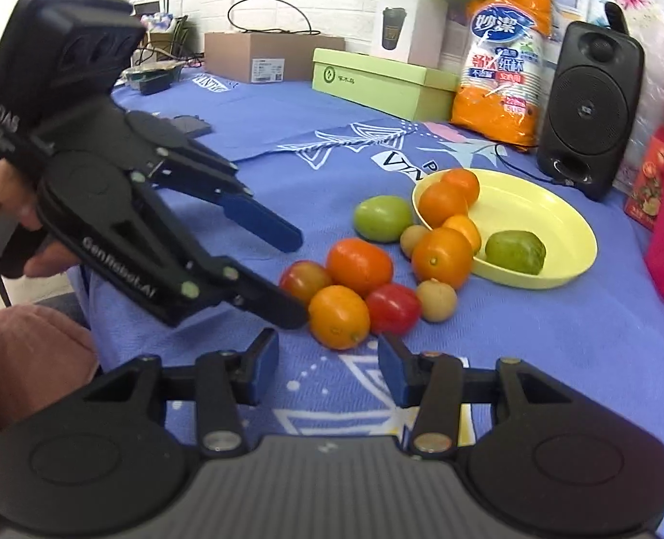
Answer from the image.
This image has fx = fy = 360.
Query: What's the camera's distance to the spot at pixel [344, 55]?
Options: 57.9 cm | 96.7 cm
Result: 57.9 cm
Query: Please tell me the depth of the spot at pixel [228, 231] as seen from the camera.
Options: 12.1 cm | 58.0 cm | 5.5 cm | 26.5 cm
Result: 26.5 cm
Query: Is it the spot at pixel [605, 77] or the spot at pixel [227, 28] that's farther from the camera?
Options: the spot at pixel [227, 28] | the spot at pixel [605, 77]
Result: the spot at pixel [227, 28]
